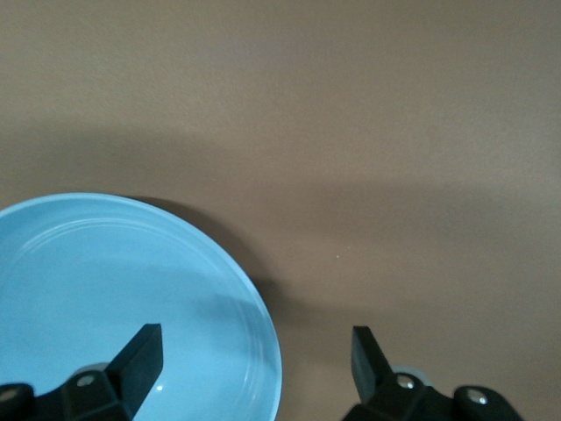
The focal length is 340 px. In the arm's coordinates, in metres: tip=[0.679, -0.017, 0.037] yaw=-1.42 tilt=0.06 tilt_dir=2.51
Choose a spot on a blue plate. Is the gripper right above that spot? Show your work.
Blue plate: pixel (96, 267)
Spot straight below the gripper: (263, 318)
Offset right in the picture ≈ -0.098 m
Offset up in the picture ≈ 0.024 m
Picture right, in the arm's axes = (cos(yaw), sin(yaw)) = (cos(-1.42), sin(-1.42)) = (0.150, -0.989)
Picture up, in the arm's axes = (-sin(yaw), cos(yaw)) = (0.989, 0.150)
Move = offset right × picture right + offset up × picture up = -0.098 × (0.150, -0.989) + 0.024 × (0.989, 0.150) = (0.009, 0.101) m
Target = tip + move = (0.679, -0.017) + (0.009, 0.101) = (0.688, 0.084) m
Length of the move = √(0.009² + 0.101²) = 0.101 m
Lined up (within 0.02 m)? 0.101 ≥ 0.02, so no
